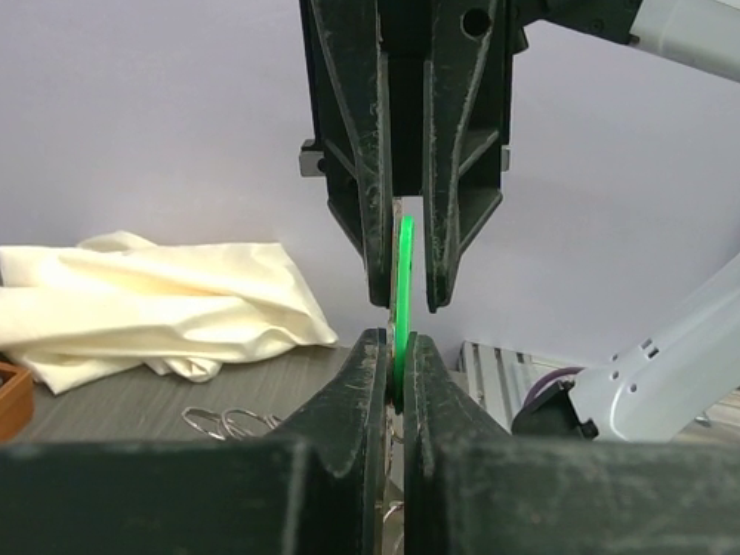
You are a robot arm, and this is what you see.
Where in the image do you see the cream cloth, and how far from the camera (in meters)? (150, 305), 0.564 m
